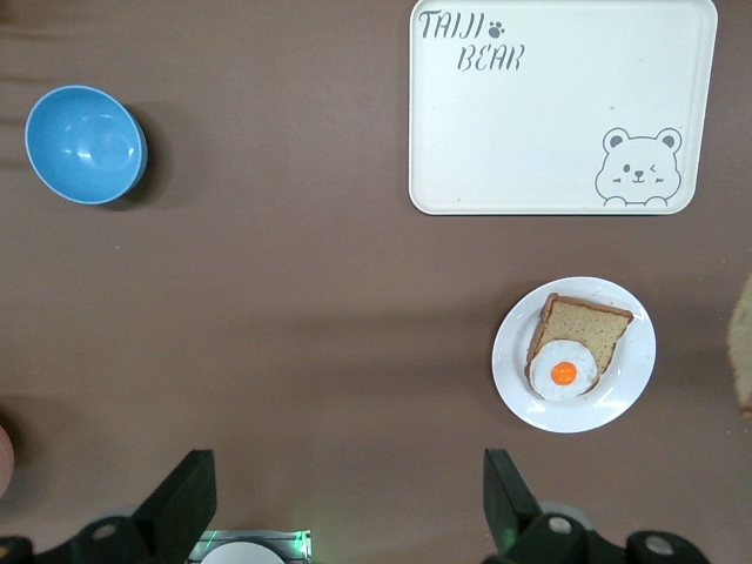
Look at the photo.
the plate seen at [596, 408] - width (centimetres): 21.8
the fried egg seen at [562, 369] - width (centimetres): 9.0
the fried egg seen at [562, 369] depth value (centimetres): 61.1
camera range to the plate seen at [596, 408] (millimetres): 634
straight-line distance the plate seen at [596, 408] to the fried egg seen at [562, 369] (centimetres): 8.5
